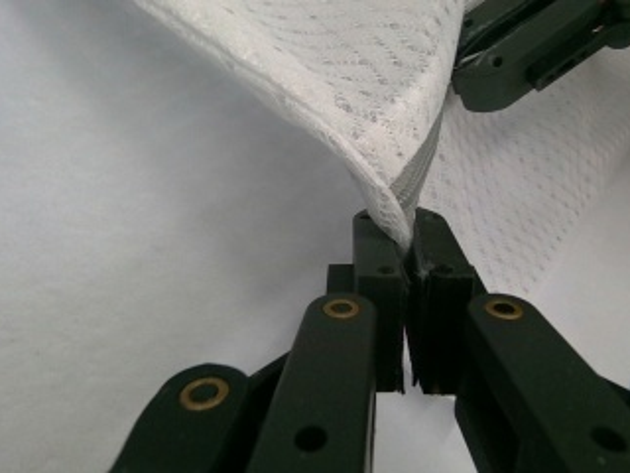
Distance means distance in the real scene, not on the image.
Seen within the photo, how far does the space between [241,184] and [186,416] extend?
0.251 feet

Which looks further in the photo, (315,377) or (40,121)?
(40,121)

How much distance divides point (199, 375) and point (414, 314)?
0.040 metres

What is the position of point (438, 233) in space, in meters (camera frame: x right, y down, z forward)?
(0.027, -0.001, 0.090)

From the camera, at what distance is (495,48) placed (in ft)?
0.370

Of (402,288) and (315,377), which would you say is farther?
(402,288)

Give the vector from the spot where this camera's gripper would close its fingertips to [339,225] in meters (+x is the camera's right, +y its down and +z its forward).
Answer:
(-0.012, -0.005, 0.021)

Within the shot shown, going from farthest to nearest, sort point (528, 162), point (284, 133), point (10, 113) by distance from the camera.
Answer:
1. point (528, 162)
2. point (284, 133)
3. point (10, 113)

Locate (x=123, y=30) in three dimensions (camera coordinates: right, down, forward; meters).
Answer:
(-0.051, -0.055, 0.119)

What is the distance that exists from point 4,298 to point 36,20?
6.9cm

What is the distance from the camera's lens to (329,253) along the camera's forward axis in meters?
0.127

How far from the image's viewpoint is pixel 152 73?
0.120 metres

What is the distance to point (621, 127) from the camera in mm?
202

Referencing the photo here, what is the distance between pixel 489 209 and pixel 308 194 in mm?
72

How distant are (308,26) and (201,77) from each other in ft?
0.110

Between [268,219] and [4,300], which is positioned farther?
[268,219]

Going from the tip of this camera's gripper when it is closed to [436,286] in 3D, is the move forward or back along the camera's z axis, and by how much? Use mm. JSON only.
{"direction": "back", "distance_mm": 36}

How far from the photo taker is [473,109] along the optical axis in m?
0.128

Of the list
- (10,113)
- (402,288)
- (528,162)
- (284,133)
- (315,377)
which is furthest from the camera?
(528,162)

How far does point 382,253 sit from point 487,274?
7.7 cm

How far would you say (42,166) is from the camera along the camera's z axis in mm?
104

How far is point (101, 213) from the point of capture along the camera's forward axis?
0.107m

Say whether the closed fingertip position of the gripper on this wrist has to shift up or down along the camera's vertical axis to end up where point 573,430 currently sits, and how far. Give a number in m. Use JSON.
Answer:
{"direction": "down", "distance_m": 0.020}

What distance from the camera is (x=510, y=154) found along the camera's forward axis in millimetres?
165

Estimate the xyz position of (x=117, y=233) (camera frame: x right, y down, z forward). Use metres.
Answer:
(-0.047, -0.001, 0.107)

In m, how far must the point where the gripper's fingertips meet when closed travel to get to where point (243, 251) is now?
0.040

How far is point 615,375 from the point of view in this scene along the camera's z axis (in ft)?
0.531
